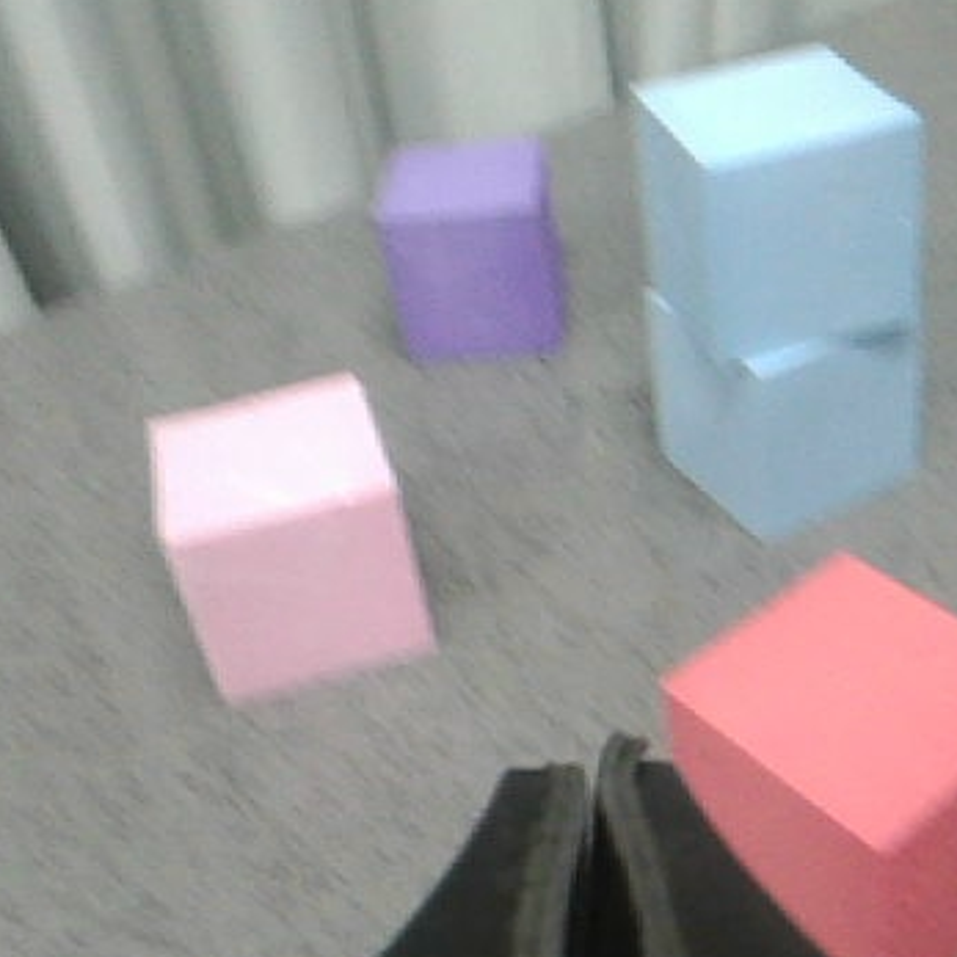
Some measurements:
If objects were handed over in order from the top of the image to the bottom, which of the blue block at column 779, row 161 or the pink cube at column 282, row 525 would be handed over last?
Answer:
the pink cube
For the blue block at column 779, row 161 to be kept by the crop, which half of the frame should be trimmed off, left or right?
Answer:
left
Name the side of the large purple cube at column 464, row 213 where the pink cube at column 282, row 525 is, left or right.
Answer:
left
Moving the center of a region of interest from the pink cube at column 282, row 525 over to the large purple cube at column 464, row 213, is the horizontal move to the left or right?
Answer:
right
